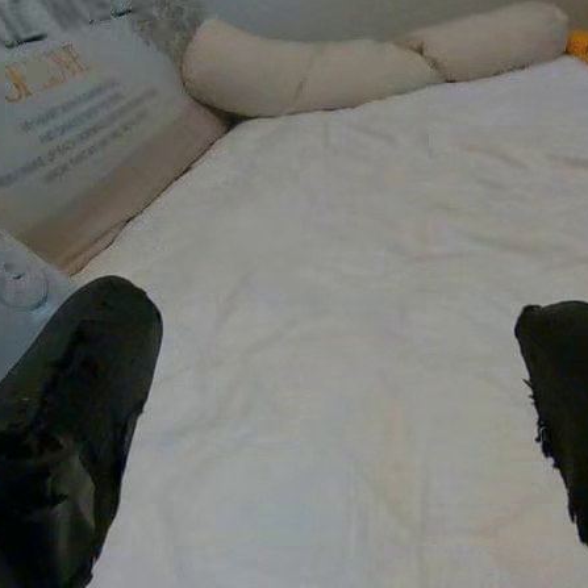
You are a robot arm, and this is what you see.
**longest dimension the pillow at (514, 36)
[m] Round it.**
0.25 metres

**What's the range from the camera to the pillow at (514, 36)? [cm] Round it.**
95 centimetres

